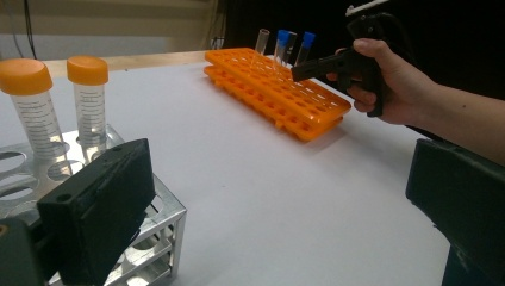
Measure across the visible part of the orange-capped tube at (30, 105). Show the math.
True span ≈ 5.6 cm
Edges: (21, 59), (40, 157)
Span in the image = √((40 - 21)² + (157 - 59)²) = 100 px
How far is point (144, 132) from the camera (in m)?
0.314
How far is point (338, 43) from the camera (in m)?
1.135
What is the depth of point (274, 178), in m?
0.308
